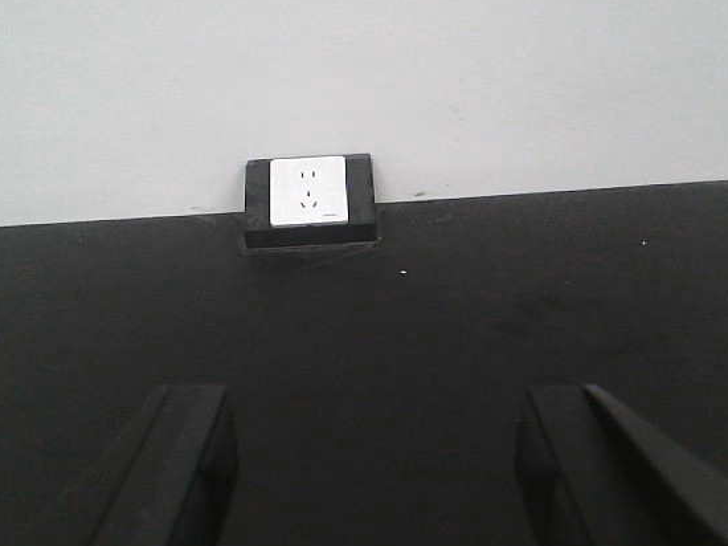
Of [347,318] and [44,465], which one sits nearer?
[44,465]

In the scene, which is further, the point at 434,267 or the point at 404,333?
the point at 434,267

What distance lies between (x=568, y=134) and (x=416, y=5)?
23.4cm

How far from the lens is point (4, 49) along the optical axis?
2.236ft

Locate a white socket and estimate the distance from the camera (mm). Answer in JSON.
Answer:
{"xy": [310, 194], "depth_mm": 729}

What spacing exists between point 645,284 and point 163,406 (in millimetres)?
608

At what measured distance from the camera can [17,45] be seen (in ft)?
2.230

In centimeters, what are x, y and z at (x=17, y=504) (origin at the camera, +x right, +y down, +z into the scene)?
(-24.2, 16.2, 46.9)

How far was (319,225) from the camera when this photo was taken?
0.714 meters

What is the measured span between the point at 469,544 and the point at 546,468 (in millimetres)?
356

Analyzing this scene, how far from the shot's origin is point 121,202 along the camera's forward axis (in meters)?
0.789

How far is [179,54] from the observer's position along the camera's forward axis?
2.267 ft

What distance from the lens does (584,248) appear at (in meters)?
0.690

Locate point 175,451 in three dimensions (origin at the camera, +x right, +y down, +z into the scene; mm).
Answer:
(-28, 26, 98)

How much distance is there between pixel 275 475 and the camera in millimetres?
475

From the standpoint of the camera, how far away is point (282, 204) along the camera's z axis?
2.379 feet

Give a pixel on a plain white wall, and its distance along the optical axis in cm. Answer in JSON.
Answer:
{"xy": [481, 69], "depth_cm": 71.2}

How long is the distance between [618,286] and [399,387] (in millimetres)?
251

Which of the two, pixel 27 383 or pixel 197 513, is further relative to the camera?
pixel 27 383
